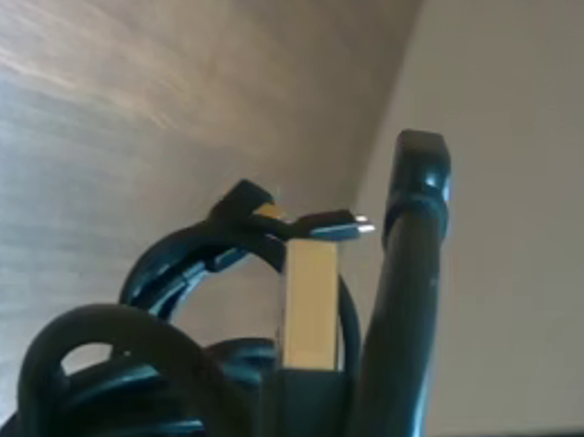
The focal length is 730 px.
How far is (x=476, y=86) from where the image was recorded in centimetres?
90.2

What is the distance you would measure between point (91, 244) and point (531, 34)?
2.103 feet

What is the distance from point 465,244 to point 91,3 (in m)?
0.619

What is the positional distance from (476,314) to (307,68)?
39.7cm

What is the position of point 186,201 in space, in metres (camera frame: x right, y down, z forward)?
(-0.078, -0.012, 0.542)

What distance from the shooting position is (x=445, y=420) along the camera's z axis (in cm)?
89.9

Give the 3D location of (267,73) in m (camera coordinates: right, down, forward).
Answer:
(-0.020, -0.117, 0.595)

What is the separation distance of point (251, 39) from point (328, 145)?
24.2cm

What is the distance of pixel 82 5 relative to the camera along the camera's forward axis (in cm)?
37.8

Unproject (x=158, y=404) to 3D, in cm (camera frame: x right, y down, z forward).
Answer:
(-2.5, 3.4, 13.4)

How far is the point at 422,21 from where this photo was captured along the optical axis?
3.045ft

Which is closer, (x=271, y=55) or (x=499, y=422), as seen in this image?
(x=271, y=55)

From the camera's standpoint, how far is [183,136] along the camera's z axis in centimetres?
51.0

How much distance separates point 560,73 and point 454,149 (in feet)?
0.496

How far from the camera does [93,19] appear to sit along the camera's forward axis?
389 mm

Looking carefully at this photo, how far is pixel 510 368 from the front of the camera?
0.875 m

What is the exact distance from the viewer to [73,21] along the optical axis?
0.377 metres

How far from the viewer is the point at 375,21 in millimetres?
791

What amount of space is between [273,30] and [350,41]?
0.574 feet
